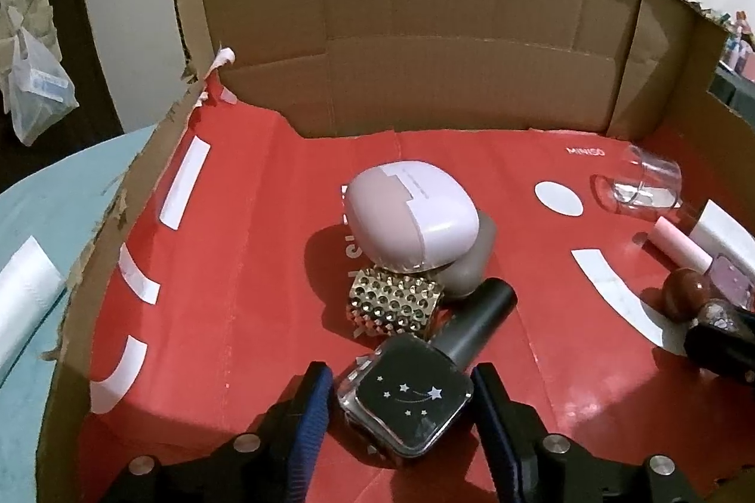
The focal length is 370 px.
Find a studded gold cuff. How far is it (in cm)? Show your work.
Pixel: (394, 307)
Edges: (348, 296), (433, 313)
Apparent size = √((433 − 348)² + (313 − 296)²) = 87 px
Physical size ≈ 3.0 cm
Depth = focal length × physical size ÷ apparent size = 370 × 3.0 ÷ 87 = 12.8 cm
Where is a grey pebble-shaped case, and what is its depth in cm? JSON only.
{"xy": [468, 262], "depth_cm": 14.0}
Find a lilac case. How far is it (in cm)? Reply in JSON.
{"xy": [408, 220], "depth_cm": 12.0}
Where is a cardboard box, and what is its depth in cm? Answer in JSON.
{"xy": [415, 47], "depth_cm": 19.0}
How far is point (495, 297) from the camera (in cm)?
13.5
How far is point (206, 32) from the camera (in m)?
0.153
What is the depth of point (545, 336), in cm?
14.1
